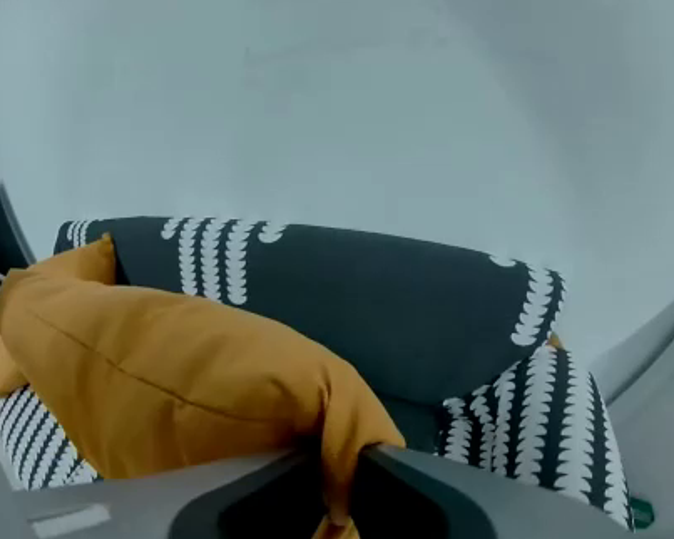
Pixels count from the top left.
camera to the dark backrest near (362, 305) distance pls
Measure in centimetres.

40.6 cm

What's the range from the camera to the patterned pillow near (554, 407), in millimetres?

232 mm

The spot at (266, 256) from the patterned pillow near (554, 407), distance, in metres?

0.498 m

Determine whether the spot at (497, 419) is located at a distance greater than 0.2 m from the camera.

yes

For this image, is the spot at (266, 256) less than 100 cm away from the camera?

yes

